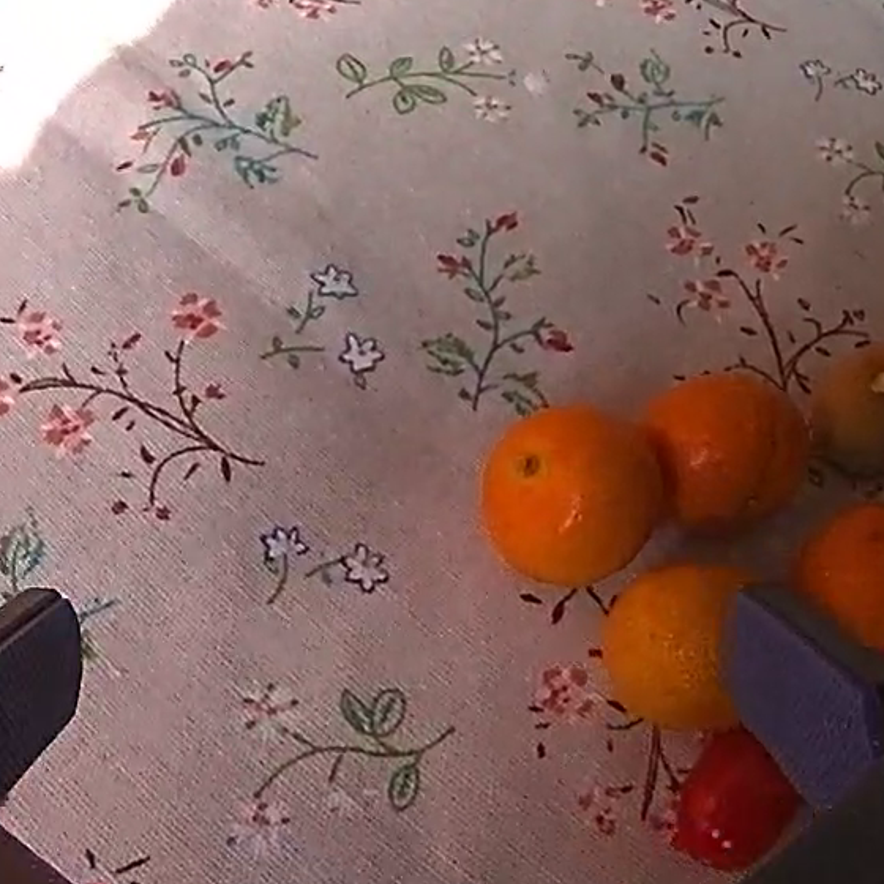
The true width of the orange seen at (570, 485) is 1.2 inches.
The distance from the camera to the orange seen at (570, 485) is 7.8 inches.
The depth of the floral cloth seen at (158, 286) is 9.5 inches.
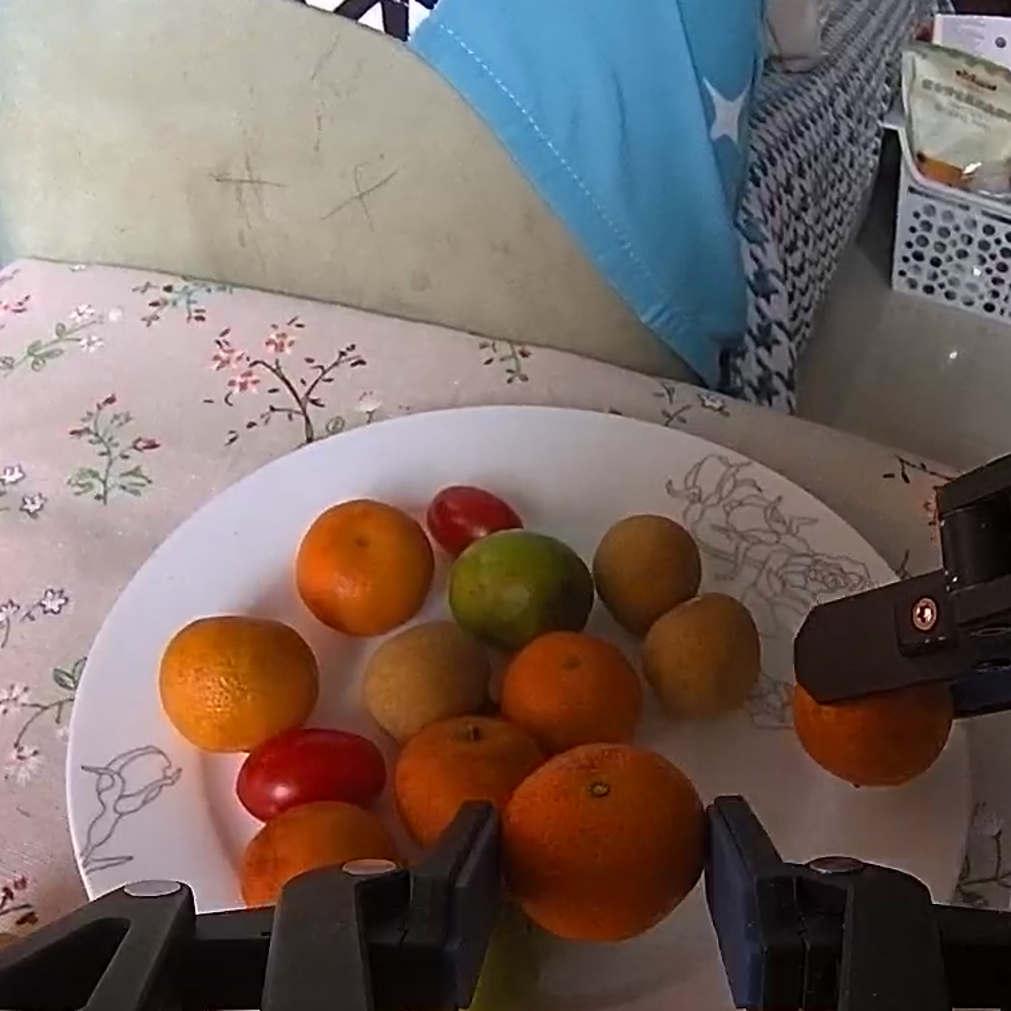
The true width of the brown fruit seen at (702, 646) is 1.0 inches.
The distance from the camera to the white basket is 42.6 inches.
The depth of the brown fruit seen at (702, 646) is 8.6 inches.
